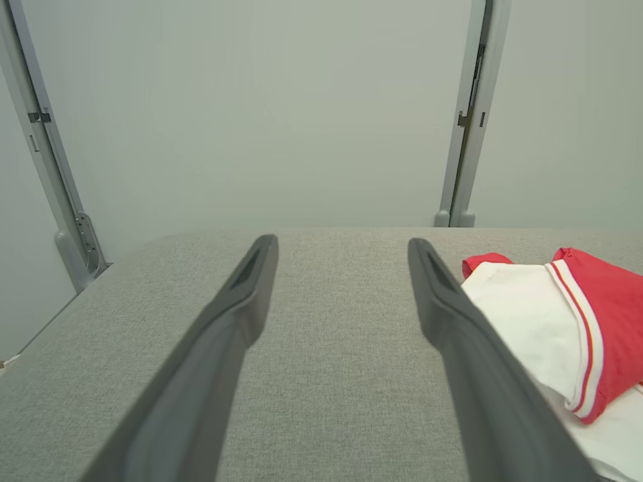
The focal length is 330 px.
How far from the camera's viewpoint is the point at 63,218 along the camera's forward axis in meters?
0.769

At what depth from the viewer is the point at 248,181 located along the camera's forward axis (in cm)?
84.4

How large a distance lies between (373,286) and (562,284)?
0.180 m

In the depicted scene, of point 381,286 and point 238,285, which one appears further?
point 381,286

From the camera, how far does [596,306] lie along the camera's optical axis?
0.265m

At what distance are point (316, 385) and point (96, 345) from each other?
0.216m

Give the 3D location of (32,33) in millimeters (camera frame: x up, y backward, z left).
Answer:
(451, -680, 627)

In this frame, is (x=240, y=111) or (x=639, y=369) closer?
(x=639, y=369)

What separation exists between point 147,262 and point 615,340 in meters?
0.505

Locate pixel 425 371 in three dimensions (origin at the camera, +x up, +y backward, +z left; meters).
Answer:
(-0.108, -0.270, -0.086)

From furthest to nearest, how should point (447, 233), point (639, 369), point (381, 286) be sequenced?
1. point (447, 233)
2. point (381, 286)
3. point (639, 369)

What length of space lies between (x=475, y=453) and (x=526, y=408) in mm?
14

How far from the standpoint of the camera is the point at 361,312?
13.02 inches

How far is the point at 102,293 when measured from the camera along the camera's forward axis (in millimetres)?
392

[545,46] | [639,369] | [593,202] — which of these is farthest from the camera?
[593,202]

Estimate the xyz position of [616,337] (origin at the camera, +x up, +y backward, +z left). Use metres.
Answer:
(-0.076, -0.243, -0.231)

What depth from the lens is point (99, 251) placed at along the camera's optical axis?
3.044 ft

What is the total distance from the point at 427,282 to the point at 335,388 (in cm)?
20.3

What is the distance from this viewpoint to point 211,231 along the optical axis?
0.513 m

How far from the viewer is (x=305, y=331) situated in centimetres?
31.1

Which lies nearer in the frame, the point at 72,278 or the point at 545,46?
the point at 545,46

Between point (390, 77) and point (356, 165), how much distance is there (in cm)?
21.4

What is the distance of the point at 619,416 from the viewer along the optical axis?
0.746 ft
